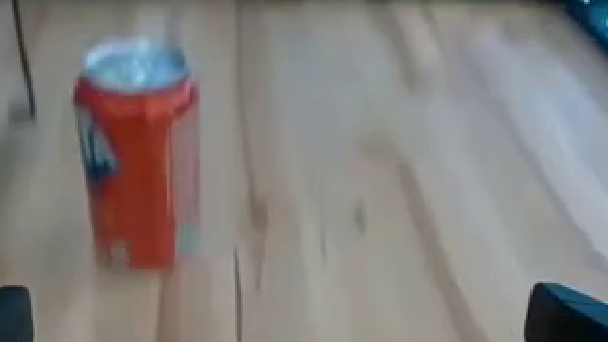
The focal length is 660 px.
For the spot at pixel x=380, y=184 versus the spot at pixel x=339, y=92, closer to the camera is the spot at pixel x=380, y=184.
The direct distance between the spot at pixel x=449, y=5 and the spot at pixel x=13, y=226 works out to 68.7 cm.
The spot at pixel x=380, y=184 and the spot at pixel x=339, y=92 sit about 16.5 cm from each other.
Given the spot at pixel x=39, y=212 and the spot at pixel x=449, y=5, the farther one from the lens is the spot at pixel x=449, y=5.
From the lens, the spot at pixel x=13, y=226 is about 45.9 cm away.
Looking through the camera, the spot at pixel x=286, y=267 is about 45.6 cm away.
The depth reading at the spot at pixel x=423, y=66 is 76.4 cm.
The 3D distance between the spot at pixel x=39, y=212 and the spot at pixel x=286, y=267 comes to 19.0 cm.
